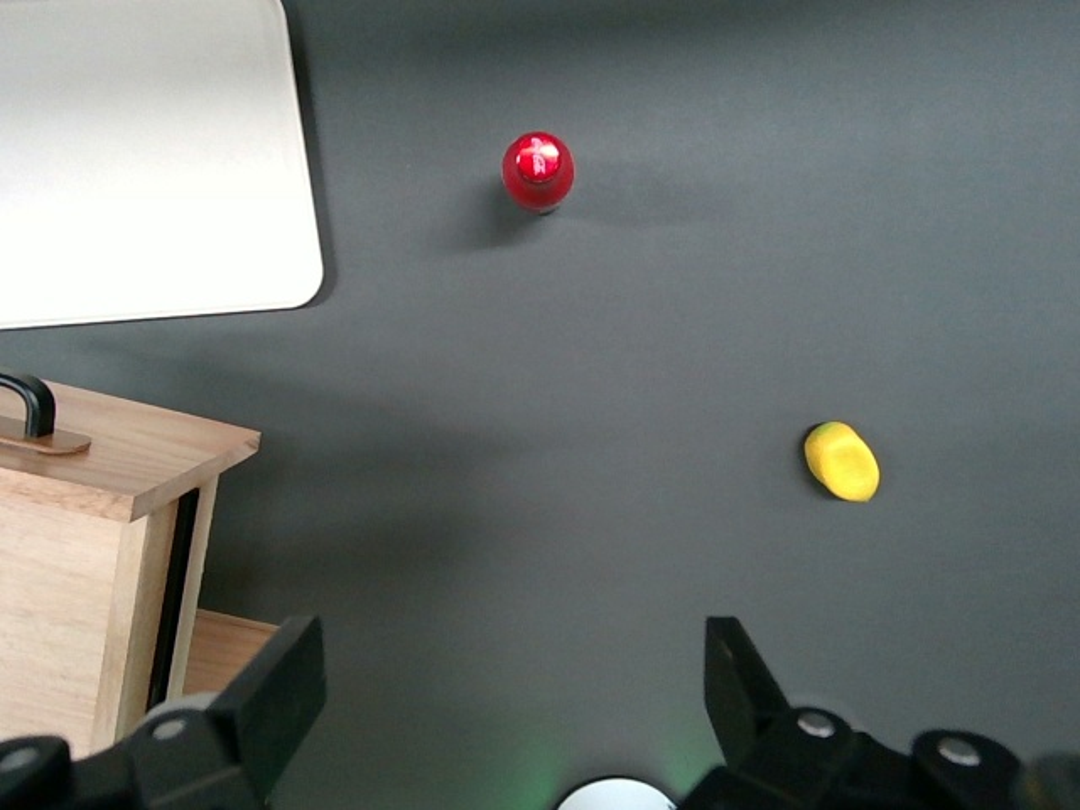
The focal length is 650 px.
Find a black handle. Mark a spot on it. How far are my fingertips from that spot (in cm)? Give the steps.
Where the fingertips would meet: pixel (507, 629), depth ≈ 15.5 cm
Black handle: pixel (39, 400), depth ≈ 34.2 cm
Ahead = object depth - fingertip depth = 34.2 - 15.5 = 18.7 cm
Right of the fingertips ≈ -26.1 cm
Down from the fingertips ≈ -5.6 cm
Distance = sqrt(ahead^2 + right^2 + down^2) = sqrt(18.7^2 + (-26.1)^2 + (-5.6)^2) = 32.6 cm
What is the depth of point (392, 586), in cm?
65.5
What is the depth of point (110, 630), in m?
0.363
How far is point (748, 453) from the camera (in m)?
0.631
